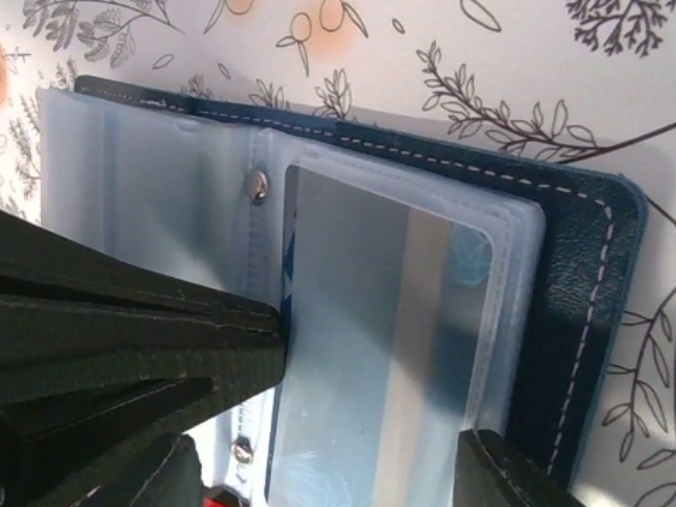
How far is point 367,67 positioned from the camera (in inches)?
4.44

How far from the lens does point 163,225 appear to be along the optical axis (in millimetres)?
144

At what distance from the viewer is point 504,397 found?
98 millimetres

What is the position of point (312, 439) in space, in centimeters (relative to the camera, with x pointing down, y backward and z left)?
(4.0, -13.2, 0.6)

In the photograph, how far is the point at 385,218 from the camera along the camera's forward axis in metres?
0.11

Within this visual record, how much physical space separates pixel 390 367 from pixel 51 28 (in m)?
0.18

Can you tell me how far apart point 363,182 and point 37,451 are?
92mm

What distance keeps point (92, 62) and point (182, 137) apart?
0.261 ft

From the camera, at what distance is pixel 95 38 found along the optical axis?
0.19 meters

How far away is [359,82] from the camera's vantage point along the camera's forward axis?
0.377ft

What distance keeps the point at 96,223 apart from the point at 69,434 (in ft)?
0.17

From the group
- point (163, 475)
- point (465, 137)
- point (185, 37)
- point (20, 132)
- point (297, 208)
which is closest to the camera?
point (163, 475)

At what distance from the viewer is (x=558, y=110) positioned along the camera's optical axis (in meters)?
0.09

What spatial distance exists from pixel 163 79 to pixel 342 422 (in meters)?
0.10

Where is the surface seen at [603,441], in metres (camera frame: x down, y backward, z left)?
(0.028, -0.093, -0.040)

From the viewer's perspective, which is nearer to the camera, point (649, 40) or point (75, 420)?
point (649, 40)

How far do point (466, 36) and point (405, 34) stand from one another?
0.01m

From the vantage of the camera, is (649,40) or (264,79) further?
(264,79)

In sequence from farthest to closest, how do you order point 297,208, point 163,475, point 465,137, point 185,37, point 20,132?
point 20,132
point 185,37
point 297,208
point 465,137
point 163,475

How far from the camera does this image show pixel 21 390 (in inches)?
4.04

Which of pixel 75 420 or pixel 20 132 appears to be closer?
pixel 75 420

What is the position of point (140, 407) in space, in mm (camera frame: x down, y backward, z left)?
(34, -131, 43)

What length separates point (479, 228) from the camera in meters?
0.09
